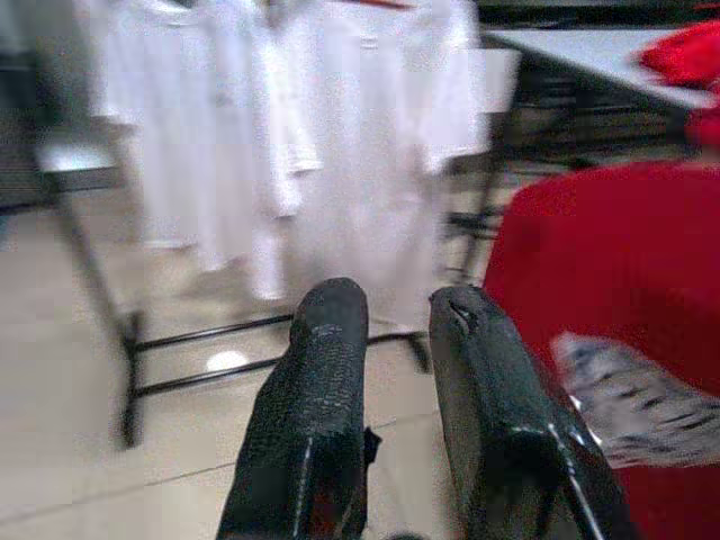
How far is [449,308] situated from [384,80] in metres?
0.79

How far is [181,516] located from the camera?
0.80m

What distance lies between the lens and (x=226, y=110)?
703mm

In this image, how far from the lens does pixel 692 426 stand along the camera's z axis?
0.32 meters

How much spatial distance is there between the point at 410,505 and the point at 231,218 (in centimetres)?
62.3

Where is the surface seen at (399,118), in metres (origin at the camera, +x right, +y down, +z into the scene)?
(0.064, -0.266, 0.803)

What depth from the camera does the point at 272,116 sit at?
653mm

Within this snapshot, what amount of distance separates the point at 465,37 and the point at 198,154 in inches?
18.55

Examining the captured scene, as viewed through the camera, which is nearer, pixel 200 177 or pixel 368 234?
pixel 200 177

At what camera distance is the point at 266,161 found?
69.7 cm

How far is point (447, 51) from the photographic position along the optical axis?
0.71 m

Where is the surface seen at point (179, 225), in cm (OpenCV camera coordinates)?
(-36.0, -8.5, 88.5)

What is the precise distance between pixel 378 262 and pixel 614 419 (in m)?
0.70

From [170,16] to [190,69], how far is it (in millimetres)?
77

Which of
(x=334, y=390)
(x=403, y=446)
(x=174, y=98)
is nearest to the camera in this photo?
(x=334, y=390)

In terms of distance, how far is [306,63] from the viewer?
818 mm

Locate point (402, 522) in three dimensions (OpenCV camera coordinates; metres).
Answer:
(0.070, 0.461, 0.822)

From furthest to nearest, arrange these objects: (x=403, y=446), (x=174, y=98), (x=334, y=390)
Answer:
(x=403, y=446), (x=174, y=98), (x=334, y=390)

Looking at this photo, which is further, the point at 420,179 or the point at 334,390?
the point at 420,179

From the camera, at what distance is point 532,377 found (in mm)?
65

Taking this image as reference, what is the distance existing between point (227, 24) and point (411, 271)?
1.912 ft

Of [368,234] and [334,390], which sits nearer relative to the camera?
[334,390]

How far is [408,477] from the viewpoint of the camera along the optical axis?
0.88 metres
